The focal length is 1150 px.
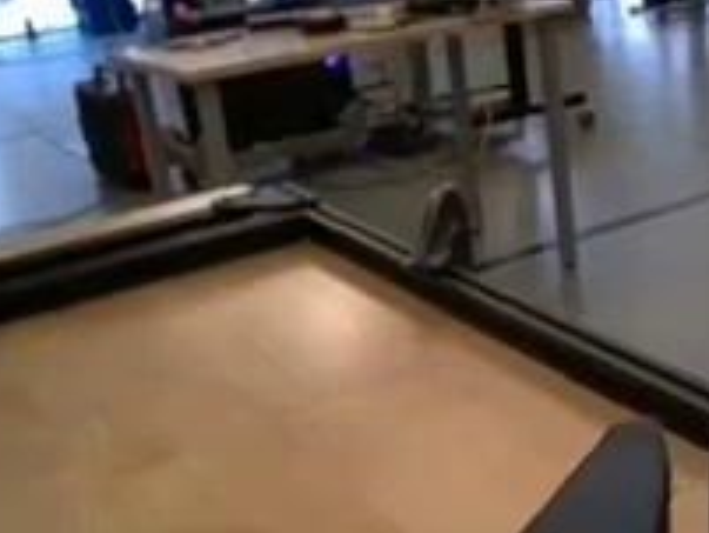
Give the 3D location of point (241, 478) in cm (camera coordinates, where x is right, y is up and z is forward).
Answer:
(-4.7, -9.4, 52.4)

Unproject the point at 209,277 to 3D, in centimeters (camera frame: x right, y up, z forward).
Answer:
(-9.1, -0.7, 78.8)

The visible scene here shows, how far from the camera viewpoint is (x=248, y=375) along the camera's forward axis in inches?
24.83

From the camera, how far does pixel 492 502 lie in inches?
18.44

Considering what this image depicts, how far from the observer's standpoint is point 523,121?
4837 mm

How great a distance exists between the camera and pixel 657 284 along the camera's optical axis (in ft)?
10.170

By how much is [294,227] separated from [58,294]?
0.162m

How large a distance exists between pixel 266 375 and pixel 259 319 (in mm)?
78

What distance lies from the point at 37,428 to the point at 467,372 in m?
0.216

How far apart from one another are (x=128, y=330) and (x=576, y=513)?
0.657 m

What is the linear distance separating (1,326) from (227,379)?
200 millimetres

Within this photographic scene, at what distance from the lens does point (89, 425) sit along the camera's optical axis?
601 mm

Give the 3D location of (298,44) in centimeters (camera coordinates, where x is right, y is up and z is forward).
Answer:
(-13.4, 58.5, 310.0)

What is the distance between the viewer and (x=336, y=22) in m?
3.320

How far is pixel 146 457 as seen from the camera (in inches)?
21.96

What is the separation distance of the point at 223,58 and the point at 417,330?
8.321ft

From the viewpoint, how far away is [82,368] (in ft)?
2.205

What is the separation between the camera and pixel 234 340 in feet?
2.218
